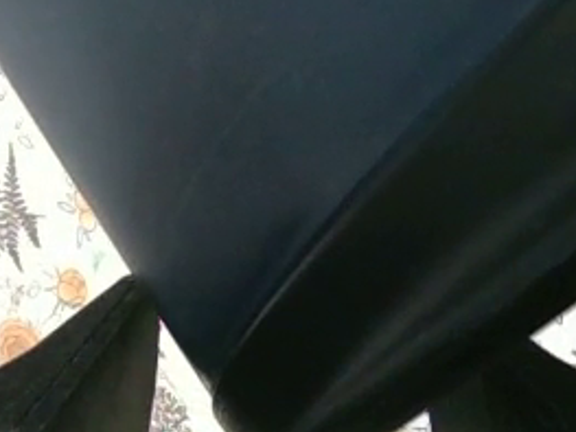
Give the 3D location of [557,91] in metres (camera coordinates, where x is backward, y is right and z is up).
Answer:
(-0.093, 0.026, 0.012)

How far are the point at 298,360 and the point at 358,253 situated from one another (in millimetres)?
16

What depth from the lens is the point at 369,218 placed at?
109mm

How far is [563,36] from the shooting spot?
0.302 ft

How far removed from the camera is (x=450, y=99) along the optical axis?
0.103 meters

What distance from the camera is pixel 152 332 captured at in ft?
0.465

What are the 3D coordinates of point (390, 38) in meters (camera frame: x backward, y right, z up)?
(-0.109, 0.012, 0.021)

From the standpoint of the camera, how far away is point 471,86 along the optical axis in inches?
3.96

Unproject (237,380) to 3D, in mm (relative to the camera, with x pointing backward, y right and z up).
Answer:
(-123, -6, -21)

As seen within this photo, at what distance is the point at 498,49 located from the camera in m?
0.099

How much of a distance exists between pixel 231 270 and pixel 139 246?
17 millimetres

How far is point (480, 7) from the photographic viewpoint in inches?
4.01

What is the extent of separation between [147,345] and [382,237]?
0.046 metres

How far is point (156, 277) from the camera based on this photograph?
13.5cm

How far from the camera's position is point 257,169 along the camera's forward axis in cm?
12.2
